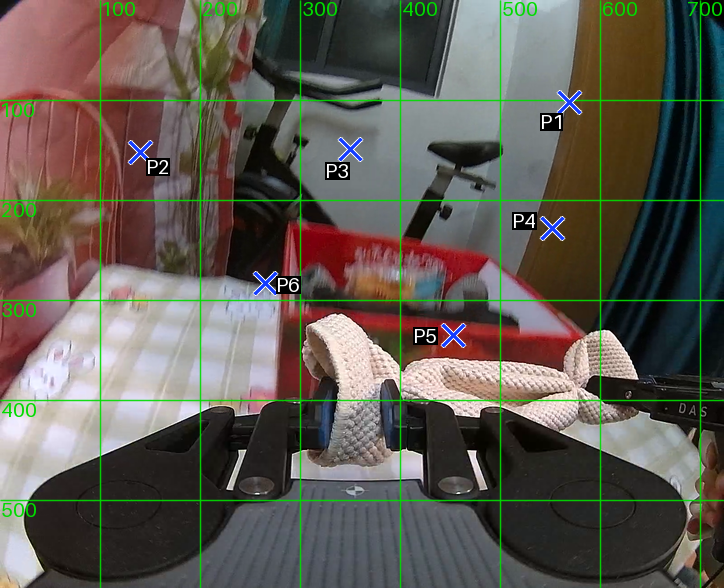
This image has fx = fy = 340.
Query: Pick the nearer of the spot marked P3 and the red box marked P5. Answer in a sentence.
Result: Pretty sure it's the red box marked P5.
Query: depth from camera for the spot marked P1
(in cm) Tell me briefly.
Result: 62 centimetres, roughly.
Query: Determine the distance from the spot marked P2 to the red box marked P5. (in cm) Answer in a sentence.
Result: They're about 61 centimetres apart.
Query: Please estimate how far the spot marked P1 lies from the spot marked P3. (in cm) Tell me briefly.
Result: approx 85 centimetres
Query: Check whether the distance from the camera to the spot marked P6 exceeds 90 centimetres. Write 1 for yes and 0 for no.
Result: 1
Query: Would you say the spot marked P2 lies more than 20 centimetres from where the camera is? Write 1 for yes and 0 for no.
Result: 1
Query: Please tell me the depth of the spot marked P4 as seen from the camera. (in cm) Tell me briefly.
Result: Around 74 centimetres.
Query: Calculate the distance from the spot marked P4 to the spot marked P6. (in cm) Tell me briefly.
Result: Best guess: 96 centimetres.
